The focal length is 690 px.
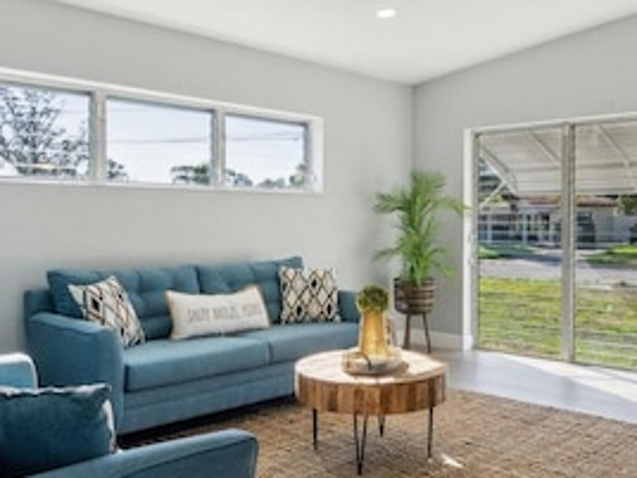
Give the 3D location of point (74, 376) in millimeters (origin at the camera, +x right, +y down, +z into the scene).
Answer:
(-1238, 707, 3696)

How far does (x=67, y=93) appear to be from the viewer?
4502mm

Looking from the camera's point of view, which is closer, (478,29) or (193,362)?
(193,362)

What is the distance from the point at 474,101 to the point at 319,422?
10.9ft

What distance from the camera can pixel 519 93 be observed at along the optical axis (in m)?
5.75

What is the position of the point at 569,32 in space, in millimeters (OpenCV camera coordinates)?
(2008, -1648, 5369)

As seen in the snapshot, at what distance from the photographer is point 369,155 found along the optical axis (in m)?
6.21

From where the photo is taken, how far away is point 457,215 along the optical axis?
6.23m

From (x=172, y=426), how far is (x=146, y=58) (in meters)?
2.40

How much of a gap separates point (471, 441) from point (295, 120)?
123 inches

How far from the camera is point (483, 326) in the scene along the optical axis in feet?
20.5

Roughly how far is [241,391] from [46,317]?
115 centimetres

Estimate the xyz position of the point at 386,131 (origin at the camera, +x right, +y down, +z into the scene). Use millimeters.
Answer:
(642, -989, 6370)

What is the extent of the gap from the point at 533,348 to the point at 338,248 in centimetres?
189

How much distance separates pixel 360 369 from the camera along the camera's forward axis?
3305mm

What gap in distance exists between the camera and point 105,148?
4.61 metres

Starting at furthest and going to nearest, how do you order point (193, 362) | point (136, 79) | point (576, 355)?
point (576, 355)
point (136, 79)
point (193, 362)

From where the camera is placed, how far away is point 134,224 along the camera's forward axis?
4693mm

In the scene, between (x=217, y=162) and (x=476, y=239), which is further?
(x=476, y=239)

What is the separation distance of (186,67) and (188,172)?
0.73m

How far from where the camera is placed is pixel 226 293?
4749 mm

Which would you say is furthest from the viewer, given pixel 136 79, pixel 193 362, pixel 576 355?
pixel 576 355
